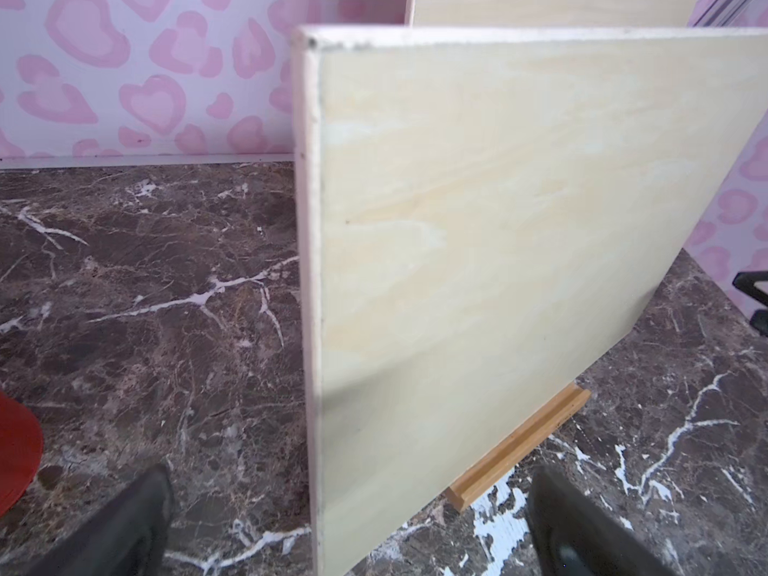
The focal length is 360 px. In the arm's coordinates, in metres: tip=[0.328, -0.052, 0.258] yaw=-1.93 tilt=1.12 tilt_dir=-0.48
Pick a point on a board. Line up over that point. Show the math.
Board: pixel (513, 165)
Going straight down, the gripper lands at: (272, 534)
Offset right in the image ~ 0.051 m
Offset up in the image ~ 0.090 m
Image right, in the arm's axes = (cos(yaw), sin(yaw)) = (cos(-1.93), sin(-1.93)) = (-0.352, -0.936)
Image up, in the arm's axes = (-sin(yaw), cos(yaw)) = (0.936, -0.352)
Move = offset right * image right + offset up * image up = 0.051 * (-0.352, -0.936) + 0.090 * (0.936, -0.352) = (0.066, -0.079) m
Goal = tip + move = (0.328, -0.052) + (0.066, -0.079) = (0.394, -0.131) m
Length of the move = sqrt(0.066**2 + (-0.079)**2) = 0.103 m
Lined up already (within 0.02 m)? 0.103 >= 0.02, so no
